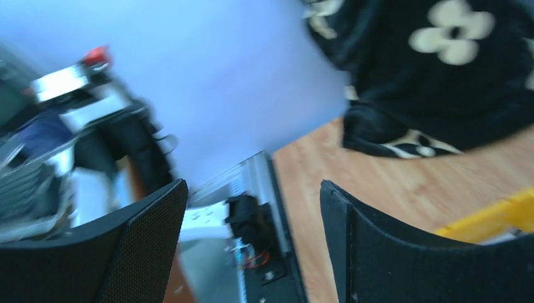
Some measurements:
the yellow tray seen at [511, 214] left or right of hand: Right.
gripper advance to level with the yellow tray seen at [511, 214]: 0.098 metres.
